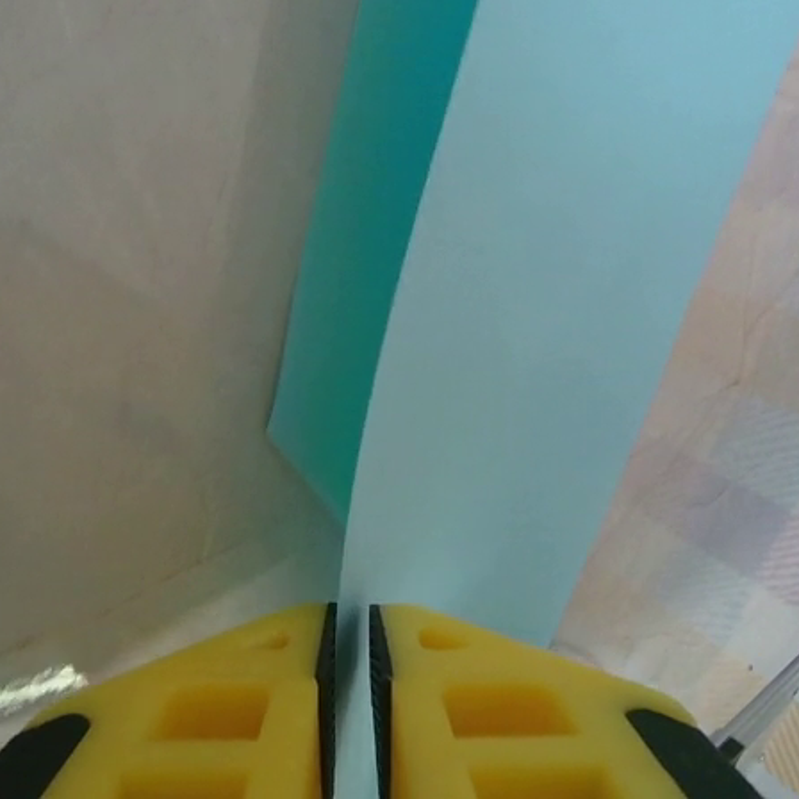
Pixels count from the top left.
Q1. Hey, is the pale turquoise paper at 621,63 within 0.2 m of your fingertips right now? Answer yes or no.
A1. yes

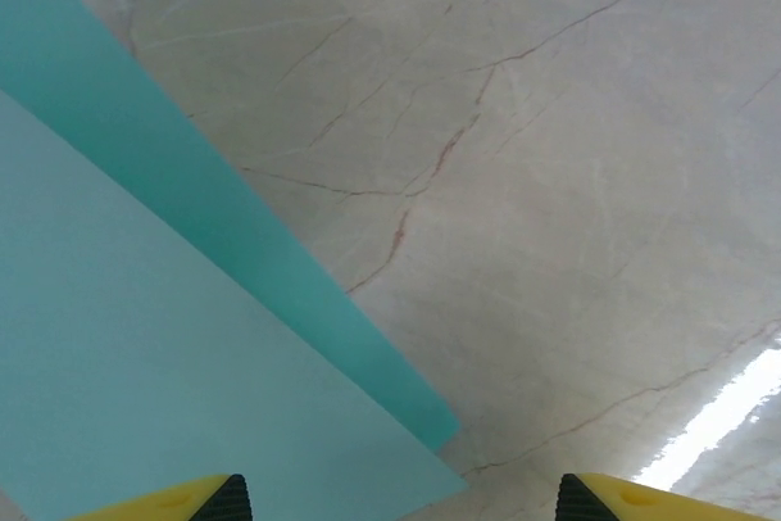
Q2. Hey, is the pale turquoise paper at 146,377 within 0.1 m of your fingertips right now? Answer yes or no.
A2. yes

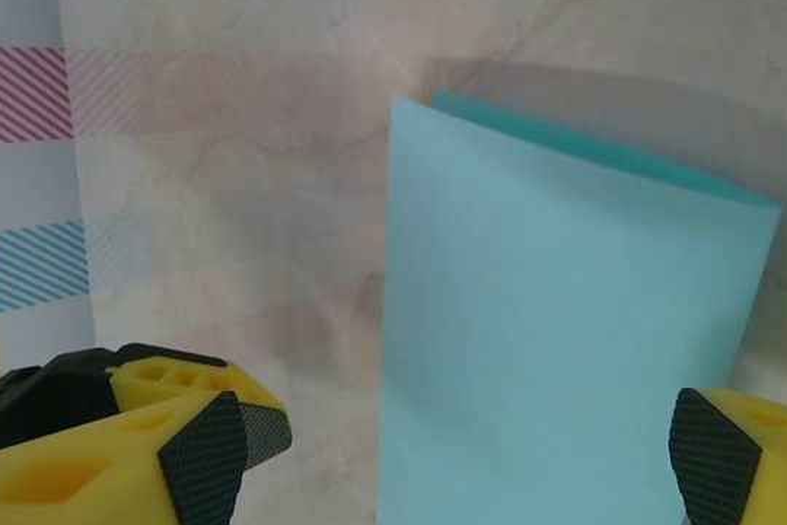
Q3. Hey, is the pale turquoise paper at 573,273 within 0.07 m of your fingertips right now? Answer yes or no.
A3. yes

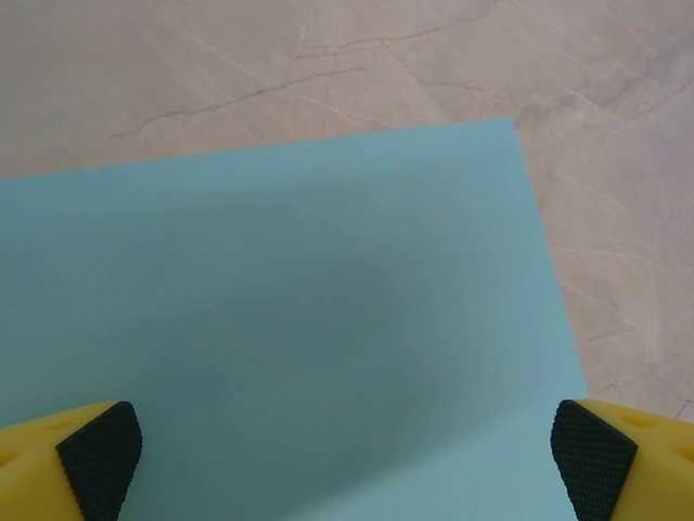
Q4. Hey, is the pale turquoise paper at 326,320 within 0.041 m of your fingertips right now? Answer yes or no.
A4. yes

